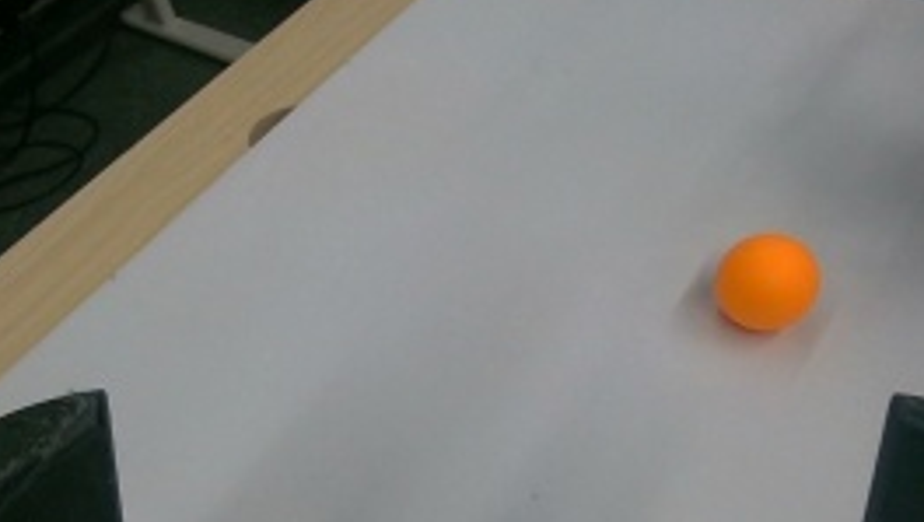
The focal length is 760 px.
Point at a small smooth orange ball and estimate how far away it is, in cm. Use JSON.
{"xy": [764, 289], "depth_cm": 30.2}
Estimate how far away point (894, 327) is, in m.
0.323
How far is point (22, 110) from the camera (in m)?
1.672
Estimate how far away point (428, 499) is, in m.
0.304
